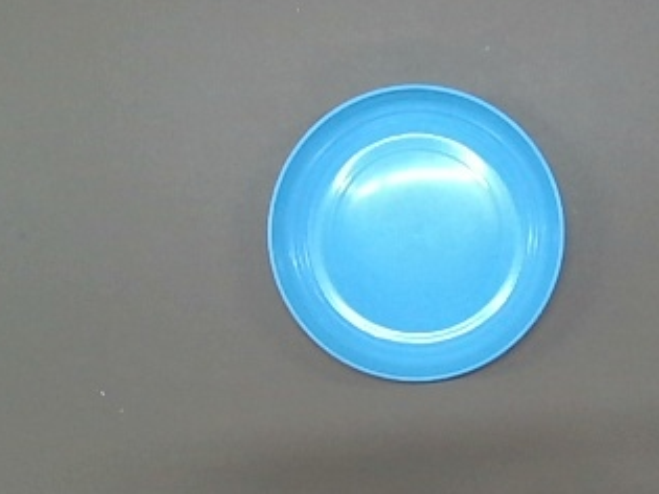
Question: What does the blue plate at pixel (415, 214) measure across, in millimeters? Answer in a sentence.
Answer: The breadth of the blue plate at pixel (415, 214) is about 197 mm.

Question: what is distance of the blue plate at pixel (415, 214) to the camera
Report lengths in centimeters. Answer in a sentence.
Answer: In this image, the depth of the blue plate at pixel (415, 214) is roughly 55.7 cm.

